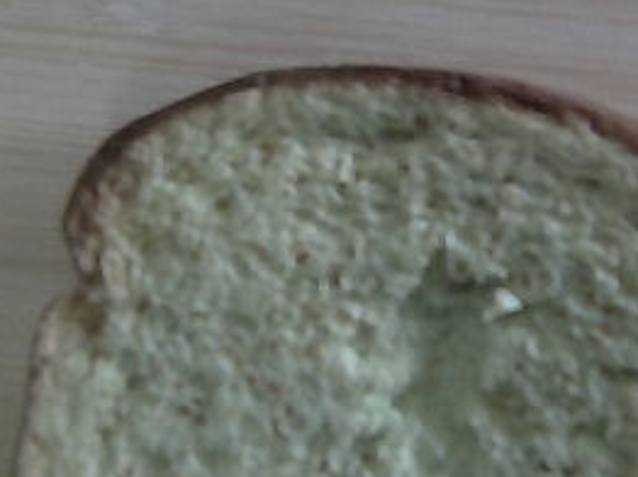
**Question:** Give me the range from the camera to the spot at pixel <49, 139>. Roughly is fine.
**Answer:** Approx. 0.17 m

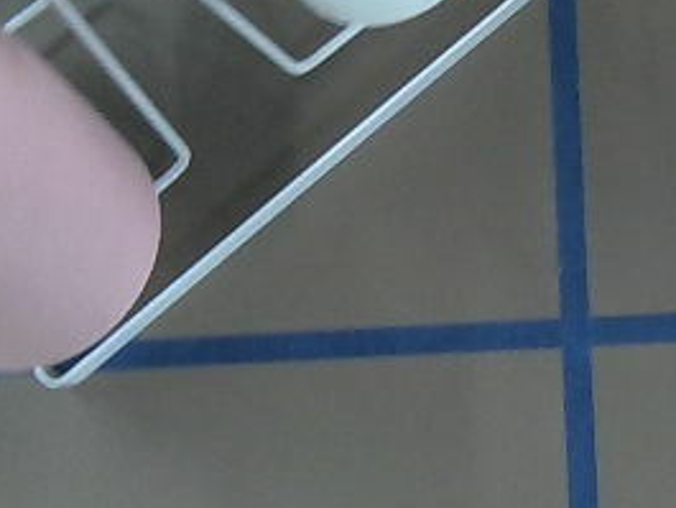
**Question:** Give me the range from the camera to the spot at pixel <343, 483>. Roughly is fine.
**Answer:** Approx. 0.40 m

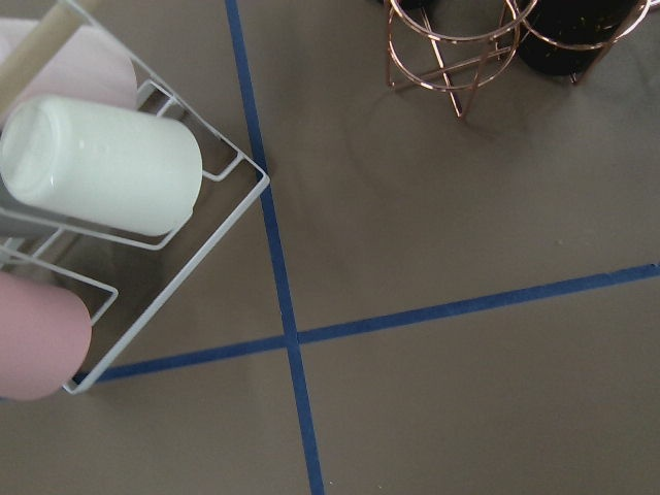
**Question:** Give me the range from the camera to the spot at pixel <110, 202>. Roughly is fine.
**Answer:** Approx. 0.25 m

